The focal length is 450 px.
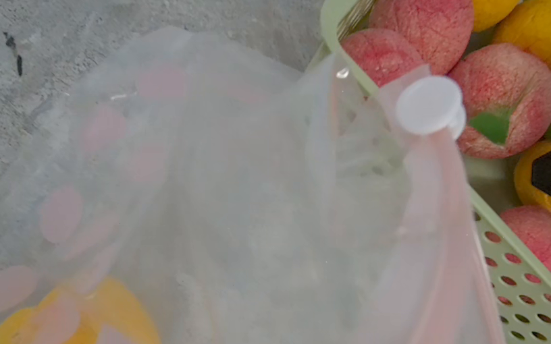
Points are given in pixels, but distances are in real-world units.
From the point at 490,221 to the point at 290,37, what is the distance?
6.56 inches

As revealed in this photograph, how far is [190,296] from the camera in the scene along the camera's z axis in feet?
0.775

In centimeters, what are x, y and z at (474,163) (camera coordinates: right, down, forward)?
(13.8, -0.3, 32.7)

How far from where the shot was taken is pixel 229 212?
0.849 ft

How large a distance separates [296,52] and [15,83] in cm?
16.5

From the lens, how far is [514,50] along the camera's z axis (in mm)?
289

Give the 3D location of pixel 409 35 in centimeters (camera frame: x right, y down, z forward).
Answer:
(7.8, -7.2, 28.4)

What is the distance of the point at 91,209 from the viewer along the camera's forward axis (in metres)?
0.233

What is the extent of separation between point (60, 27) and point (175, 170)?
0.096m

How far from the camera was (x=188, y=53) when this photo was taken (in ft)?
0.922

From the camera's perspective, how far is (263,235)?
0.857 ft

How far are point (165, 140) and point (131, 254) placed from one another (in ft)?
0.209

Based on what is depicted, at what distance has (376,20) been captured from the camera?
296 mm

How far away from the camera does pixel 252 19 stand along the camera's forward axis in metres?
0.305

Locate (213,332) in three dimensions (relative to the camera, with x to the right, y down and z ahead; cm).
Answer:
(-3.4, 8.2, 23.4)

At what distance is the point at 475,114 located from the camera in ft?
0.928

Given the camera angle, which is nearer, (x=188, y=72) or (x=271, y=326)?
(x=271, y=326)

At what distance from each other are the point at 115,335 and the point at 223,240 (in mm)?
75

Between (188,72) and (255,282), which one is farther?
(188,72)

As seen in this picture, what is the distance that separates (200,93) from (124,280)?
0.111 metres
